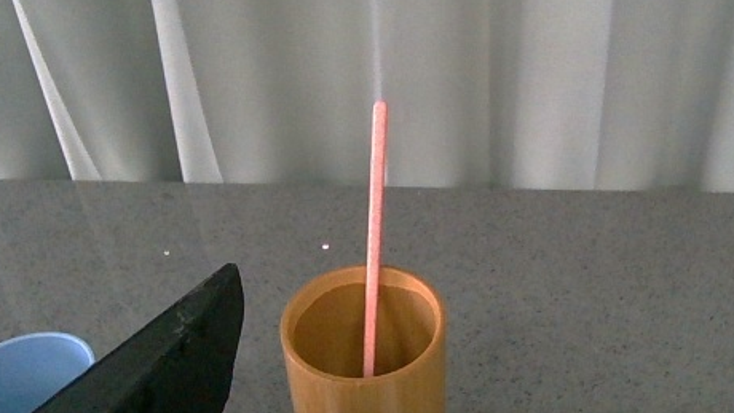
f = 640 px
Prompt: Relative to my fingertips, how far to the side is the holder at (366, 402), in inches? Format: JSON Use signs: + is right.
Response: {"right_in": -1.6}

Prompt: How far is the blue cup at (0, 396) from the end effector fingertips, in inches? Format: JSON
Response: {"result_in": 14.0}

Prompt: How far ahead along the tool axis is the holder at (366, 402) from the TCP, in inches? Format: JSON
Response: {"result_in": 4.4}

